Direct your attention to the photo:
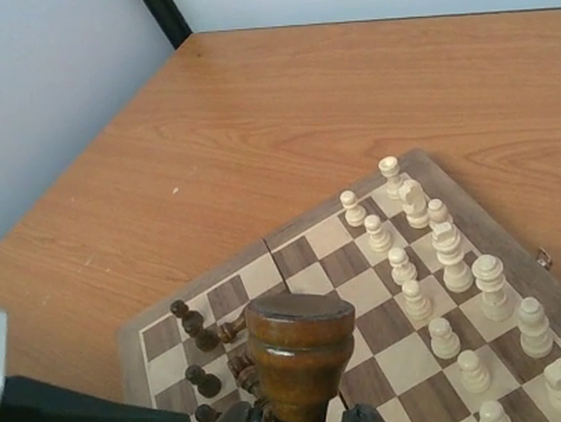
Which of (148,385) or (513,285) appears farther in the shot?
(148,385)

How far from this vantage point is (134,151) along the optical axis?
673mm

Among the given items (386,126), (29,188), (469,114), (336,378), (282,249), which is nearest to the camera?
(336,378)

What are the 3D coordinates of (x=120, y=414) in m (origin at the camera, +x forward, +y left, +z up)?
(0.224, 0.067, -0.085)

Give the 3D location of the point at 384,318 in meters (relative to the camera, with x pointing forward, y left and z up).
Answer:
(0.338, -0.066, -0.069)

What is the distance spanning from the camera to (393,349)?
32.2 cm

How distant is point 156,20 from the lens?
0.867 metres

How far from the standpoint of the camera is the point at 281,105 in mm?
602

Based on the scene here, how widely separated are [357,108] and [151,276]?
0.839 ft

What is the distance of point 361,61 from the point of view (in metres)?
0.594

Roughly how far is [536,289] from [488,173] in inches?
5.10

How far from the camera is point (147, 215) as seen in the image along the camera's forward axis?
572 millimetres

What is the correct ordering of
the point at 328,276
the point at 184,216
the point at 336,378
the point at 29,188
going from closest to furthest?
the point at 336,378
the point at 328,276
the point at 184,216
the point at 29,188

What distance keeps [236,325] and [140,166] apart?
0.330 meters

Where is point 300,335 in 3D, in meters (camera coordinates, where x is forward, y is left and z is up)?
(0.079, -0.003, -0.018)

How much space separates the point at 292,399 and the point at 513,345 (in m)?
0.251

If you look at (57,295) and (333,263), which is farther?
(57,295)

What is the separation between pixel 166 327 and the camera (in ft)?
1.365

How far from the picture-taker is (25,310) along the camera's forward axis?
21.70 inches

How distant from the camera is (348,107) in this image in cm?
54.7

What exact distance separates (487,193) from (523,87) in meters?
0.121

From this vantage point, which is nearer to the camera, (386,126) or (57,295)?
(386,126)

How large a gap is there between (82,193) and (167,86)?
7.66 inches
